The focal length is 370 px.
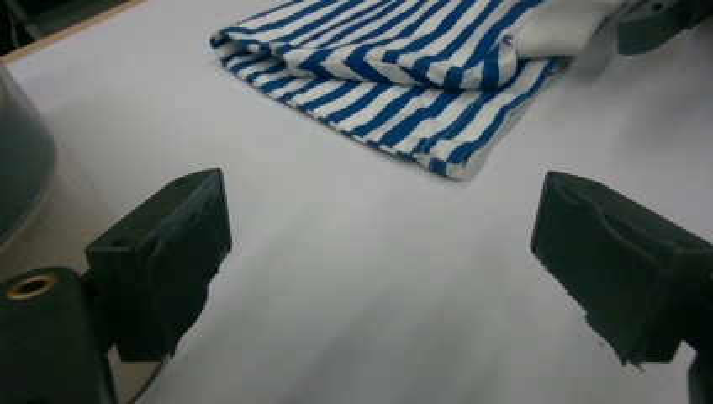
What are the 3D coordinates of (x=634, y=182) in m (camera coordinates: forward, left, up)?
(0.146, -0.112, 0.008)

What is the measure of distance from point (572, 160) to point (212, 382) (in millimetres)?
165

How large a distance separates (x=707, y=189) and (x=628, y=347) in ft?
0.400

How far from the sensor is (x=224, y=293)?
13.9 centimetres

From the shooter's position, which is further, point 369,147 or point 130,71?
point 130,71

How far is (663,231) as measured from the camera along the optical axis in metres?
0.065

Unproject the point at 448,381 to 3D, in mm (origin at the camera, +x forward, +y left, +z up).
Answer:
(109, -27, -54)

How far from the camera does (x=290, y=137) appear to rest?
0.195 meters

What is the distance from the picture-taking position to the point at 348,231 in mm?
150

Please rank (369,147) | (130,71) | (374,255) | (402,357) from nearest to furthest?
(402,357) < (374,255) < (369,147) < (130,71)

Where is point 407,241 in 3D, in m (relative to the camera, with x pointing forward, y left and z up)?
(0.143, -0.020, -0.015)

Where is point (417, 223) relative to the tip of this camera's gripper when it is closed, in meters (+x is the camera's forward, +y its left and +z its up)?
(0.036, -0.015, -0.006)

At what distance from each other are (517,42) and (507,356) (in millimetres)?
153

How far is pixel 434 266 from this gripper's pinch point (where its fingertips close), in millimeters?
37

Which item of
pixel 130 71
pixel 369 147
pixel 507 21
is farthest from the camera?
pixel 130 71

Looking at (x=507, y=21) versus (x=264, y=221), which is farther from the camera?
(x=507, y=21)

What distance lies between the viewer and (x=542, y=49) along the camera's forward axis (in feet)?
0.610

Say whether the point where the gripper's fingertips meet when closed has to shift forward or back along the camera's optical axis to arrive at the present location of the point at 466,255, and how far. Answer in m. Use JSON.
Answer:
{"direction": "forward", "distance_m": 0.024}

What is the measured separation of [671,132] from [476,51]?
0.099m

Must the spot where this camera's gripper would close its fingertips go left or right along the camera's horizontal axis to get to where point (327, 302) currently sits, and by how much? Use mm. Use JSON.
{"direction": "left", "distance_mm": 20}

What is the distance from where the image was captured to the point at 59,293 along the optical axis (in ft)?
0.197

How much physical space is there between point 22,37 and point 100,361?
1.762 m

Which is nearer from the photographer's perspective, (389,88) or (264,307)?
(264,307)

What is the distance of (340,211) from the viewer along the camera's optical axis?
158 millimetres

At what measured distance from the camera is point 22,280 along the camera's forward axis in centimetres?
6.3

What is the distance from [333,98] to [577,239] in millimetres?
161

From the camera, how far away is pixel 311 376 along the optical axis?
0.377 feet
